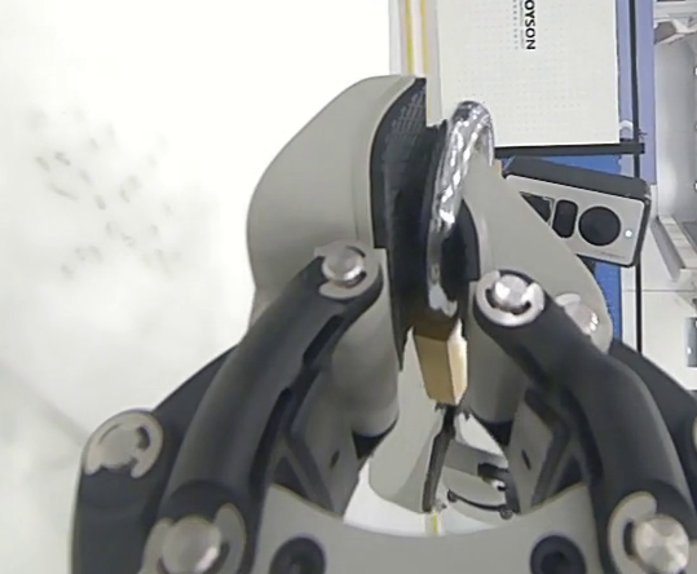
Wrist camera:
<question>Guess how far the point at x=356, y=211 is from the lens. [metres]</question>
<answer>0.111 m</answer>
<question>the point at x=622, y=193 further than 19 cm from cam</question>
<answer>Yes</answer>
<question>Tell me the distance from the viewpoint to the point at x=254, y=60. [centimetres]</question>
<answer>41.1 cm</answer>
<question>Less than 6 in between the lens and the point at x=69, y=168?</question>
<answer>No</answer>
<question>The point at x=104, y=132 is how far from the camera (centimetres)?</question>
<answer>29.4 cm</answer>
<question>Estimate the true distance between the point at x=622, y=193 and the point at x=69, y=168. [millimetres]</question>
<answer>241 mm</answer>
